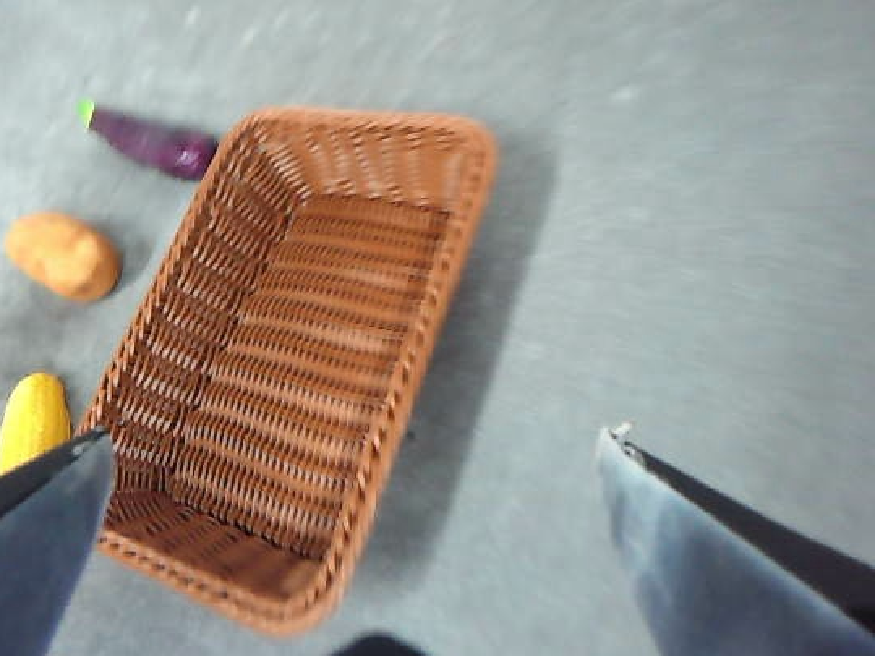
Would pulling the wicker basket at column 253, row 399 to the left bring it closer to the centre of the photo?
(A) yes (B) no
B
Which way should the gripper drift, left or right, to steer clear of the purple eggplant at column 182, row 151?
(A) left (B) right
B
